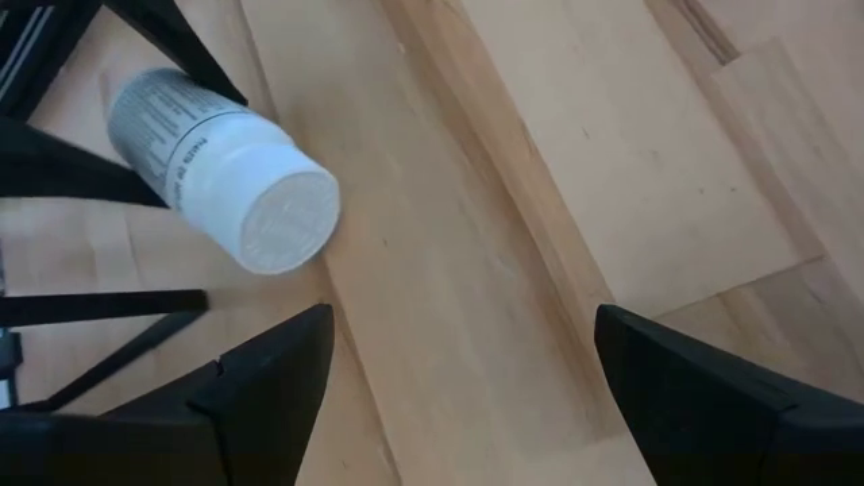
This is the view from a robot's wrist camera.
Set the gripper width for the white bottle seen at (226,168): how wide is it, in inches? approx. 1.7in
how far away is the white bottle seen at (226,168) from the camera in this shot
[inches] approx. 5.6in
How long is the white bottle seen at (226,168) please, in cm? approx. 9.7cm
